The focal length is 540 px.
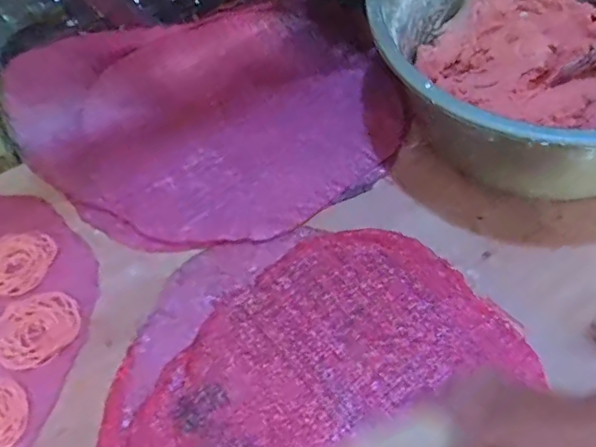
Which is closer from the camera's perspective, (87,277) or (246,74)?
(87,277)

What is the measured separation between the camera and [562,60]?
59.8 centimetres

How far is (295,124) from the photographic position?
68.5 cm

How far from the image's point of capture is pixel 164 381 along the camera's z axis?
54.3 centimetres

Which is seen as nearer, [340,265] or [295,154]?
[340,265]

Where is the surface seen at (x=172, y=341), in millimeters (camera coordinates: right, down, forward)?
(-115, 112, 562)

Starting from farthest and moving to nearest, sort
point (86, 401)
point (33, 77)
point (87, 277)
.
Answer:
point (33, 77)
point (87, 277)
point (86, 401)

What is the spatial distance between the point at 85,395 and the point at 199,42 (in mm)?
421

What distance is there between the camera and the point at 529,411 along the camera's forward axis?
16.67 inches

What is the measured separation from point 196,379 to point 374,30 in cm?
37.5

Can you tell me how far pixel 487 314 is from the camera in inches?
20.40

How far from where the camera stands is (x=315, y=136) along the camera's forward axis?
674 millimetres

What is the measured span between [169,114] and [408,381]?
1.476 ft

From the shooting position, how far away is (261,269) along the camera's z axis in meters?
0.582

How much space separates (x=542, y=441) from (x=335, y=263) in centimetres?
26.2

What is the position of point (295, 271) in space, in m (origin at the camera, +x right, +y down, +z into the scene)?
(0.001, 0.049, 0.579)

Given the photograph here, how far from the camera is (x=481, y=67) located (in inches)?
25.70

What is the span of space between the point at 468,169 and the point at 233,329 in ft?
1.005

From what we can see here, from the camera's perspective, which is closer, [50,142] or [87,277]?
[87,277]

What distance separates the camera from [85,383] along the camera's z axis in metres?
0.555

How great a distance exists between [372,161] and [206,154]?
200mm

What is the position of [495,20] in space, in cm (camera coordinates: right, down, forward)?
(26.3, -27.2, 66.3)

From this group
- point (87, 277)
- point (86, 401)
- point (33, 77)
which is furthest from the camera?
point (33, 77)
